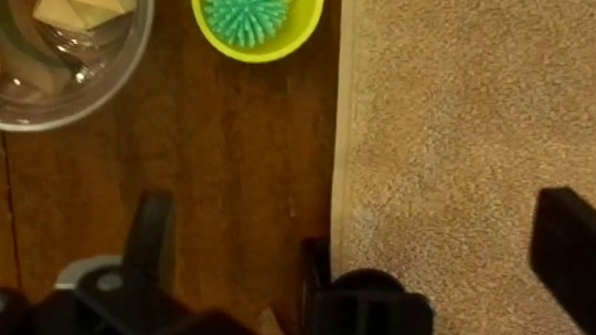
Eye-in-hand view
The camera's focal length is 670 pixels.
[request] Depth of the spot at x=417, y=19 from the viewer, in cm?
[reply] Depth: 33.0 cm.
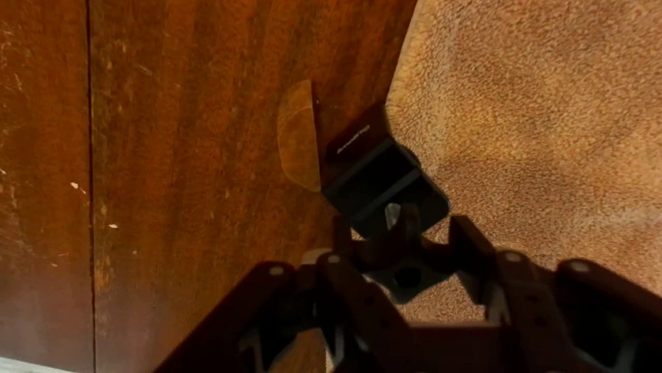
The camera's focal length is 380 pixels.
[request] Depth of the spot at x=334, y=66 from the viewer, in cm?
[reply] Depth: 22.2 cm.
